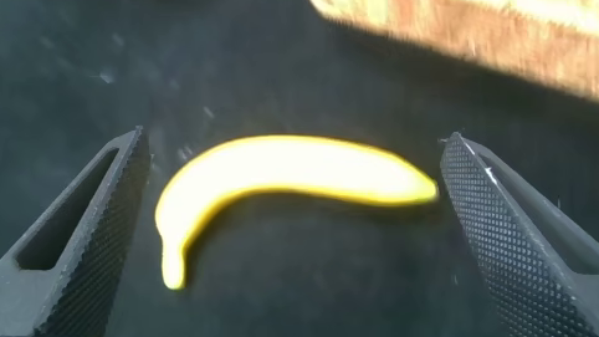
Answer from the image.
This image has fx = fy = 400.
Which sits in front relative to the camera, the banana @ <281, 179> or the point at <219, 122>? the banana @ <281, 179>
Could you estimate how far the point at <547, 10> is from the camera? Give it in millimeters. 212 mm
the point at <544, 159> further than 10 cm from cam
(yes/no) yes
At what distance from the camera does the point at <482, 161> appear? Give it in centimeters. 11.2 cm
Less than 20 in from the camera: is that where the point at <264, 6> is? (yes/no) yes
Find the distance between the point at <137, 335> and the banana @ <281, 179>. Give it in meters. 0.153 m
